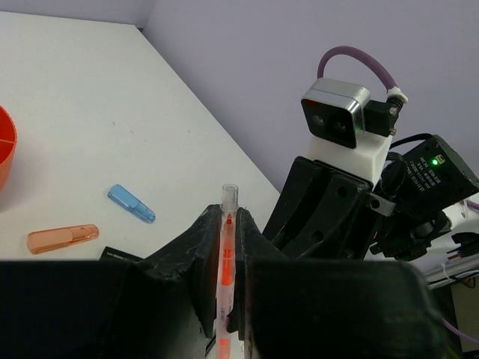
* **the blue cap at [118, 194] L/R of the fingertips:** left
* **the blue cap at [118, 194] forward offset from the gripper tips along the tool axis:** 19.7 centimeters
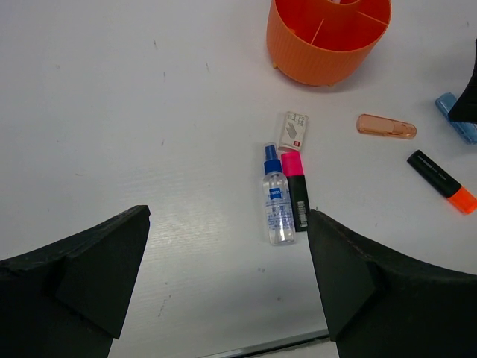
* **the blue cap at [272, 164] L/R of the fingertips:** right
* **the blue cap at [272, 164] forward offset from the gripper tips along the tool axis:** 17.5 centimeters
